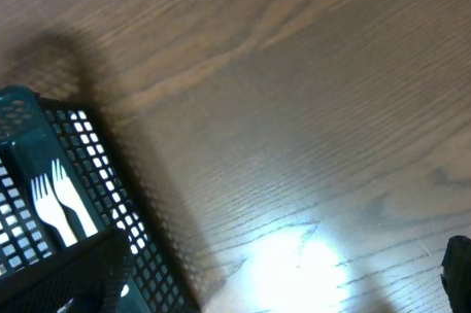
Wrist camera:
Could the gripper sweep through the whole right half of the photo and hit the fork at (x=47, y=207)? no
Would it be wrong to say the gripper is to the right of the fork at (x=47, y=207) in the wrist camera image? no
